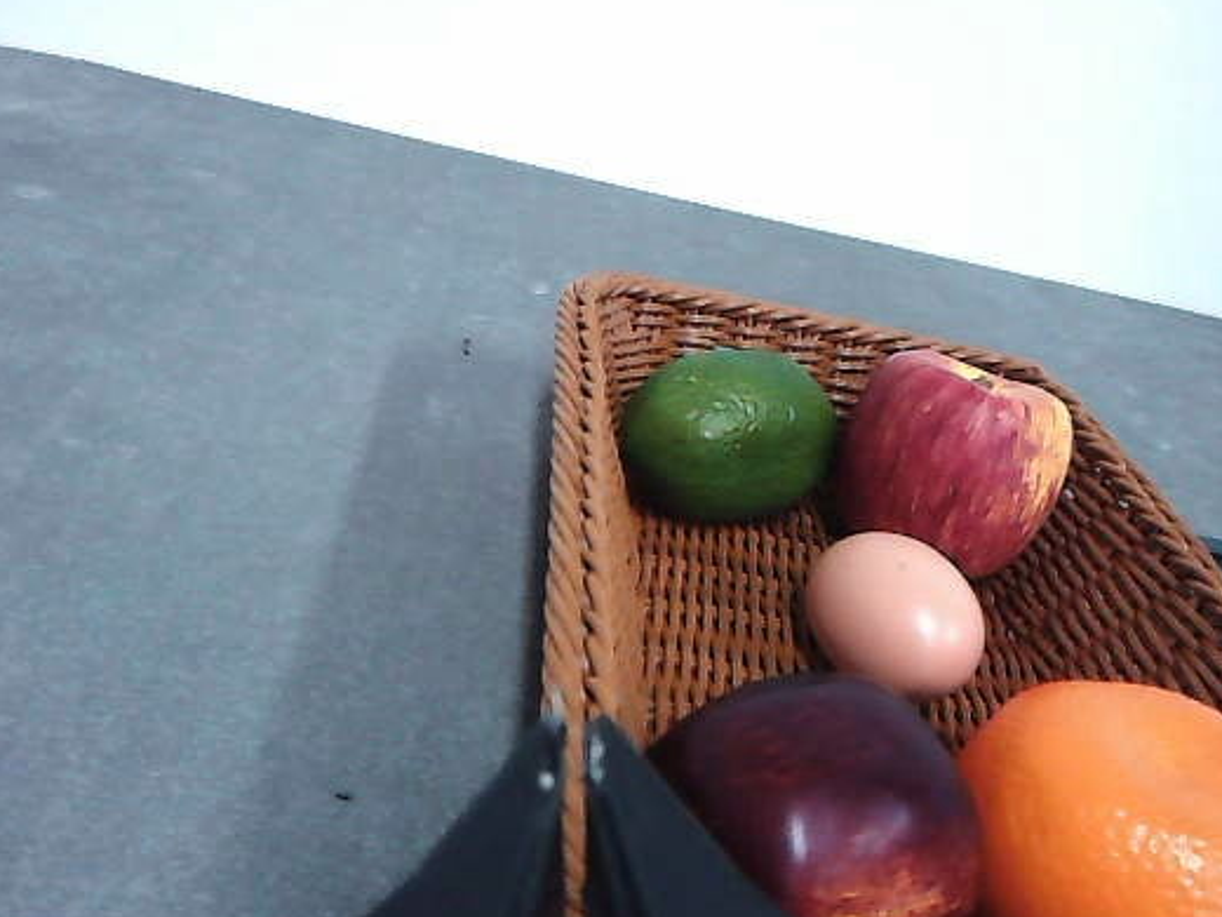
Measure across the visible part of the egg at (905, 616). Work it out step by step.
True size ≈ 5.0 cm
Opposite edges: (809, 580), (983, 645)
Size in pixels = sqrt((983 - 809)^2 + (645 - 580)^2) = 186 px
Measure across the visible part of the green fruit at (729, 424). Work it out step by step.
True size ≈ 5.7 cm
Opposite edges: (729, 349), (729, 523)
Size in pixels = 523 - 349 = 174 px
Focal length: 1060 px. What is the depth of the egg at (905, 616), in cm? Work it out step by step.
Distance = focal length * true size / size in pixels = 1060 * 5.0 / 186 = 28.5 cm
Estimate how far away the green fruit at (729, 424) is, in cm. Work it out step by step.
Distance = focal length * true size / size in pixels = 1060 * 5.7 / 174 = 34.7 cm
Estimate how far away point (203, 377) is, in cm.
39.7
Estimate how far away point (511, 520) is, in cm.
36.3
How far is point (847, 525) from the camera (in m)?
0.37
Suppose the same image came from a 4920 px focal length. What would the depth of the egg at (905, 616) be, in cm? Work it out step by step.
Distance = focal length * true size / size in pixels = 4920 * 5.0 / 186 = 132.3 cm
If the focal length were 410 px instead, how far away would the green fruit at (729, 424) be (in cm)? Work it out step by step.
Distance = focal length * true size / size in pixels = 410 * 5.7 / 174 = 13.4 cm
